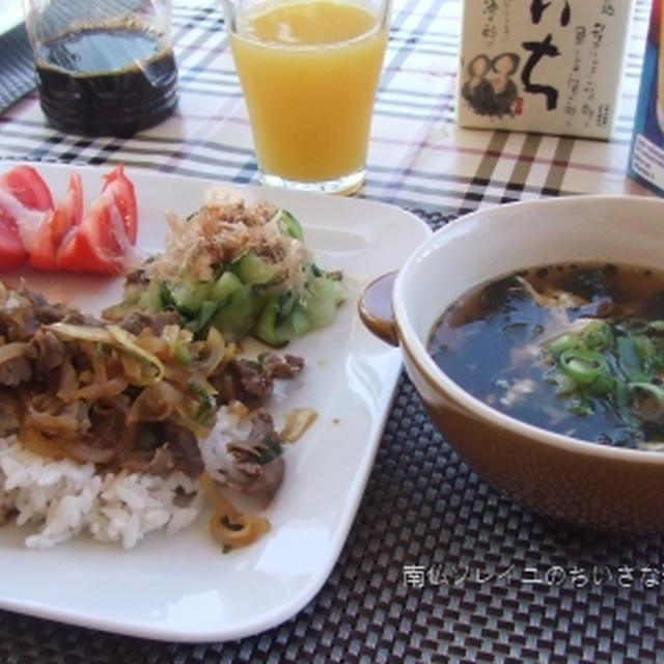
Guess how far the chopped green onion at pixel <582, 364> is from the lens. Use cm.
52.5
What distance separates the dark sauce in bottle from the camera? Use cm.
77.4
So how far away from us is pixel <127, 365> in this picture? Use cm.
56.5
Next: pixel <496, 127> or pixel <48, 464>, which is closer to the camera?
pixel <48, 464>
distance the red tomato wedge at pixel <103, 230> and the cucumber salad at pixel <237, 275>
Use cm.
7.5
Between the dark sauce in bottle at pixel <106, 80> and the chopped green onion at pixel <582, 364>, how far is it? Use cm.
35.2
